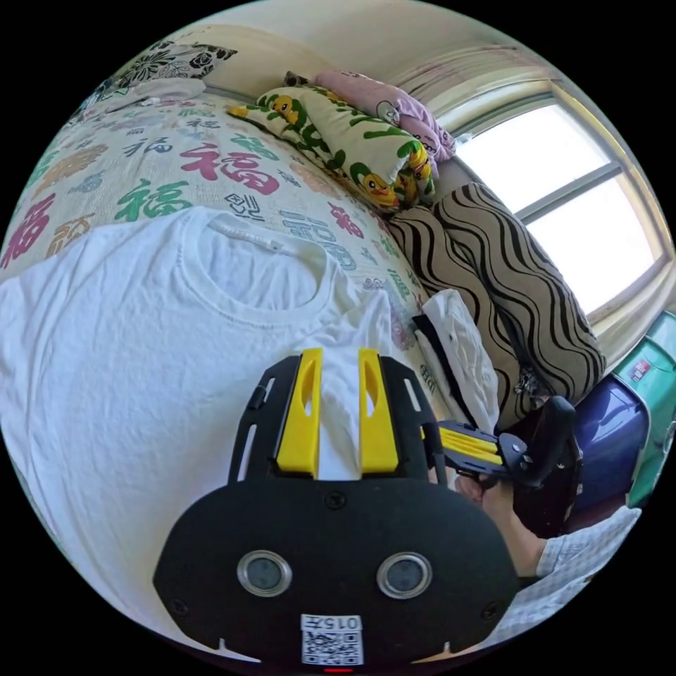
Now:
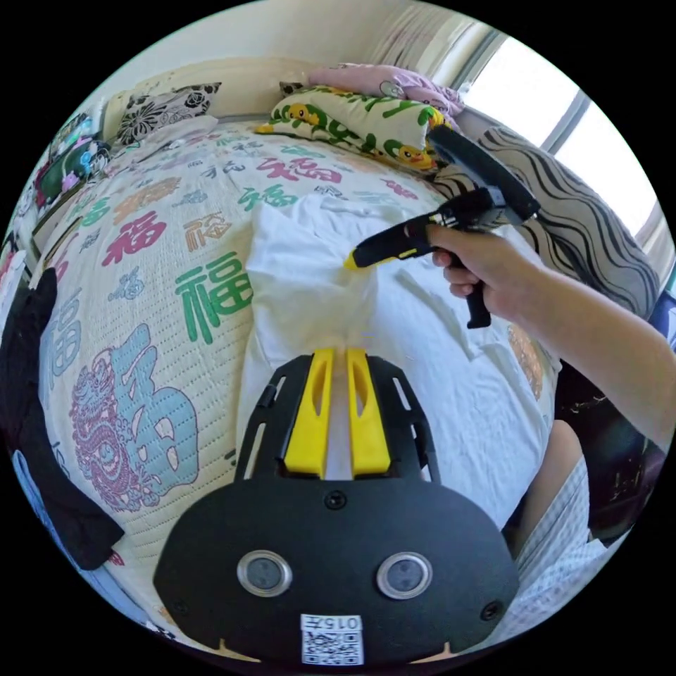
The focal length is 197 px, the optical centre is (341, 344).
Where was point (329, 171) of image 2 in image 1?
[267, 177]
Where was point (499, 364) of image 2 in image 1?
hidden
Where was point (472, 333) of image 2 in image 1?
hidden
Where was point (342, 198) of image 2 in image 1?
[255, 217]
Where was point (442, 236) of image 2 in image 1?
moved
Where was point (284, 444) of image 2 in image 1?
on the gripper
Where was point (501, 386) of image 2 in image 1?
hidden
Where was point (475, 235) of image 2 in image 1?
moved
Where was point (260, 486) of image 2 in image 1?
on the gripper
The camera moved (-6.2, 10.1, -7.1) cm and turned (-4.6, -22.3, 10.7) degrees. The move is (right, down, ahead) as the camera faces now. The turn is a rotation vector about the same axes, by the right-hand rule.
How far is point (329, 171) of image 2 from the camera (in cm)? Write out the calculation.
Match in image 1: (267, 177)
Lens distortion: too large to triangulate
Depth ~ 38.1 cm
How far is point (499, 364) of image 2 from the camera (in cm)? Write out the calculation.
Match in image 1: hidden, so can't triangulate
Depth ~ 25.4 cm
